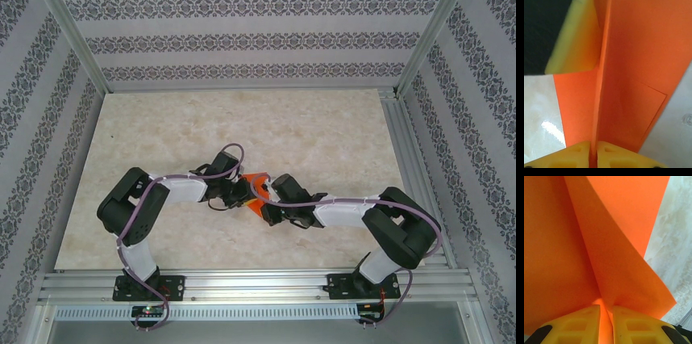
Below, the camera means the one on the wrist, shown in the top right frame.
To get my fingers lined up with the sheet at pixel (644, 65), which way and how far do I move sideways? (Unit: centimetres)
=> 2.8 cm right
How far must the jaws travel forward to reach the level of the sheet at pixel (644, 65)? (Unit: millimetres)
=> 20 mm
